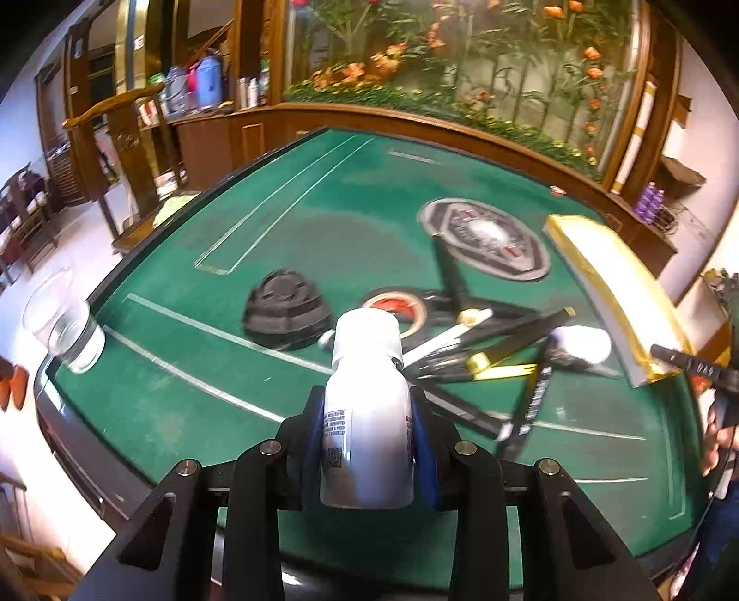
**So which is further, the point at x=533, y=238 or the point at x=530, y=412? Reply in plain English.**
The point at x=533, y=238 is further.

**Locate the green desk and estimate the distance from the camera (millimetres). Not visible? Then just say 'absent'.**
x=324, y=222, 314 mm

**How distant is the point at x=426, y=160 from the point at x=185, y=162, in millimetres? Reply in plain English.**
Around 1535 mm, point to point.

